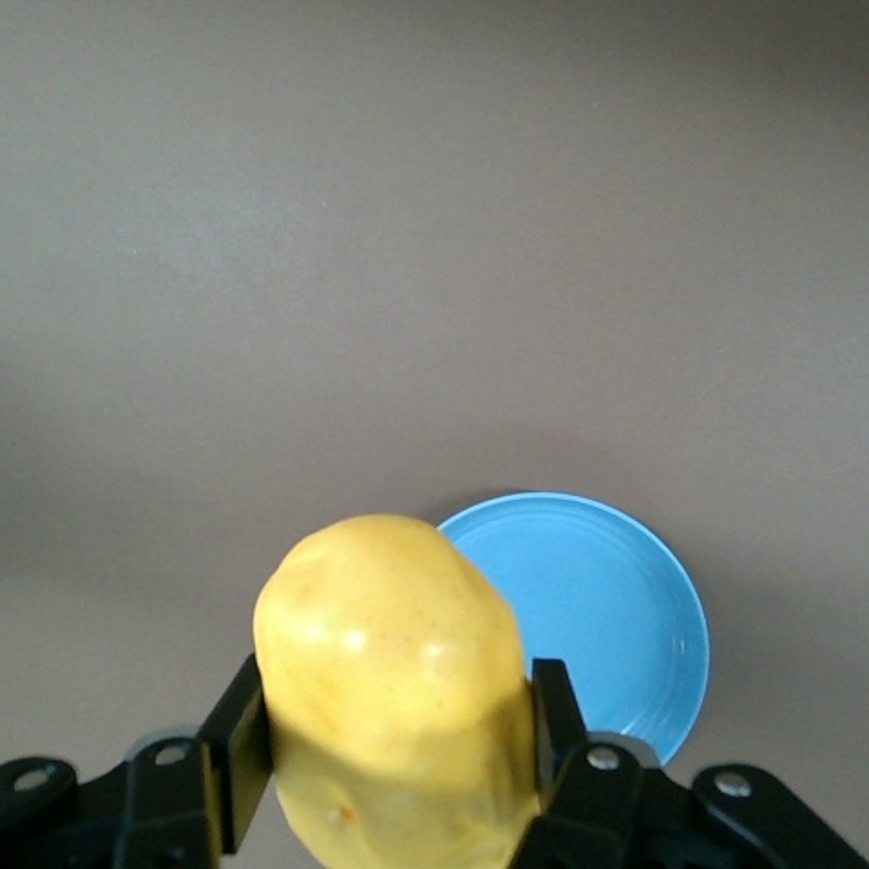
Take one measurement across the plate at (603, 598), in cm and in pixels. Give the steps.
Actual size ≈ 17.5 cm
Opposite edges: (526, 492), (684, 739)
Apparent size = sqrt((684 - 526)^2 + (739 - 492)^2) = 293 px
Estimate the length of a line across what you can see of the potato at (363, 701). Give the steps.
Actual size ≈ 5.0 cm
Opposite edges: (269, 715), (524, 678)
Apparent size = sqrt((524 - 269)^2 + (715 - 678)^2) = 258 px
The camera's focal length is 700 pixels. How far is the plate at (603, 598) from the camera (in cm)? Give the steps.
Depth = focal length * actual size / apparent size = 700 * 17.5 / 293 = 41.8 cm
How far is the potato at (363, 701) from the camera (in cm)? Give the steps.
Depth = focal length * actual size / apparent size = 700 * 5.0 / 258 = 13.6 cm
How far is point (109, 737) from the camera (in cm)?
45.5
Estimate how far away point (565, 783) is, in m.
0.11
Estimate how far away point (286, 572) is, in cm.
13.7
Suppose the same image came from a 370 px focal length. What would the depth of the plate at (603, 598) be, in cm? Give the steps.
Depth = focal length * actual size / apparent size = 370 * 17.5 / 293 = 22.1 cm
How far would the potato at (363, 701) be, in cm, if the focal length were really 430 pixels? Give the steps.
Depth = focal length * actual size / apparent size = 430 * 5.0 / 258 = 8.3 cm
